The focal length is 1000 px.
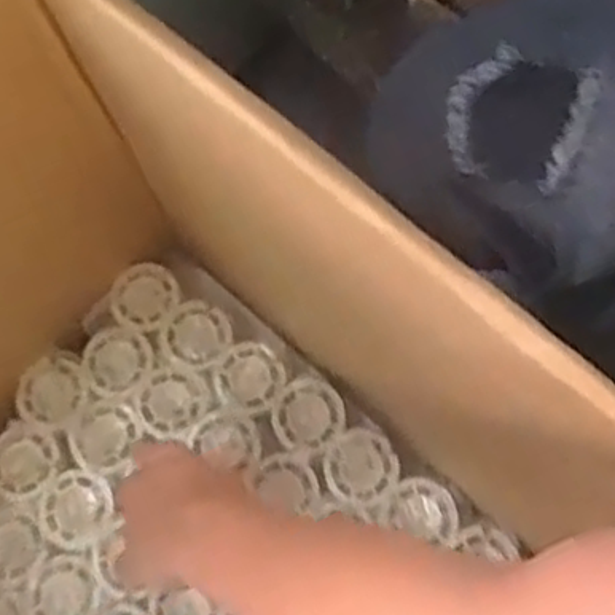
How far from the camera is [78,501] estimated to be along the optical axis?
0.783m

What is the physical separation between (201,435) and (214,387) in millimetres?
37

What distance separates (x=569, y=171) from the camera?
0.496 meters

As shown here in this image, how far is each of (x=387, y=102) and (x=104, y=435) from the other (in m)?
0.367

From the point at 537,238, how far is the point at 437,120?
0.102m

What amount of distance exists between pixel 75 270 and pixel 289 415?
0.648 feet

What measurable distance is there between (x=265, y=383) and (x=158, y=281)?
0.122 metres

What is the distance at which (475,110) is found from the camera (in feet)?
1.643

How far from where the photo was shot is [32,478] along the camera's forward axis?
31.07 inches

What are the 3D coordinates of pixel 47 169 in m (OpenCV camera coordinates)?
(-0.172, -0.091, 0.651)

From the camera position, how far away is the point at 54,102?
0.608 m

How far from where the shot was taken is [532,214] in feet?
1.658

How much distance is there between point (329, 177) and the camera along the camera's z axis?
423mm

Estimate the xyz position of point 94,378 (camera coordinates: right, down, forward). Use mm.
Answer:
(-168, 54, 805)

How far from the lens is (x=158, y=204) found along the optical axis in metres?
0.777

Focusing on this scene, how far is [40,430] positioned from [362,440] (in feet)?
0.816

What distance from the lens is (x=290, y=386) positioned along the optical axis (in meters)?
0.794

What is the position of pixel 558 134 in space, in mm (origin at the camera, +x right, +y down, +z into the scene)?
(127, -88, 498)
